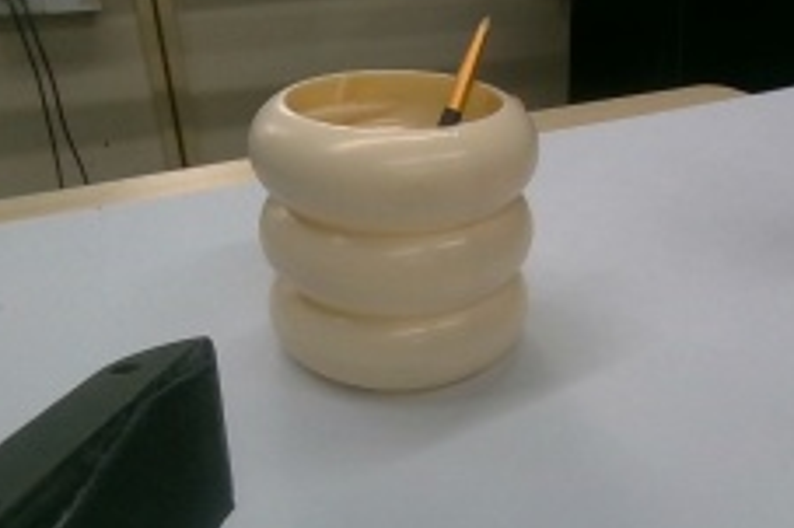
**Please work out how wide the cream ribbed holder at x=397, y=218 is.**
approx. 9.6 cm

**please estimate depth for the cream ribbed holder at x=397, y=218**
approx. 24.3 cm

**How far is the pencil at x=466, y=61 from me, looking through this camera?**
approx. 29.0 cm

